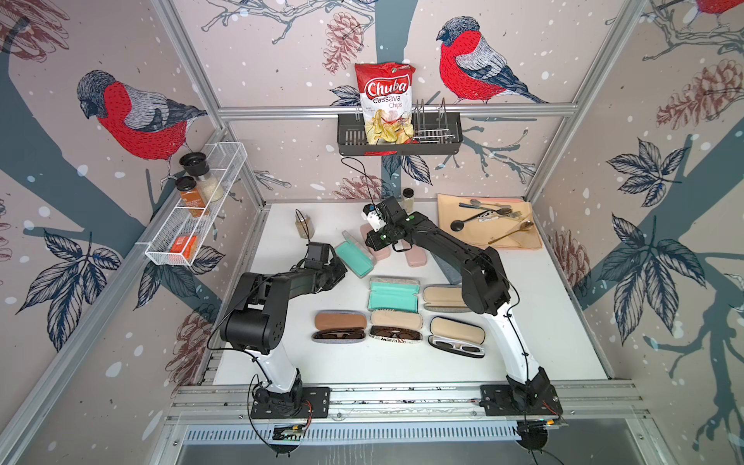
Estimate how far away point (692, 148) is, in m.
0.614
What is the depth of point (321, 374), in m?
0.813
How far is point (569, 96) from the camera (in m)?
0.945
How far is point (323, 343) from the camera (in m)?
0.810
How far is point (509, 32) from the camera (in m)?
0.805
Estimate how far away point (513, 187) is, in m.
1.240
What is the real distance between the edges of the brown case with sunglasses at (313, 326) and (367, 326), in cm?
17.3
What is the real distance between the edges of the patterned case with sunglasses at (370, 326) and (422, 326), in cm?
16.2
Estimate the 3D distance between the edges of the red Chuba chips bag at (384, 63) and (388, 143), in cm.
23.0
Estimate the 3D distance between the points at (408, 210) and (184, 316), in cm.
84.1
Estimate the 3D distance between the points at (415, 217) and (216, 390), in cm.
72.9
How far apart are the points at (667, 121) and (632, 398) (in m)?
0.720
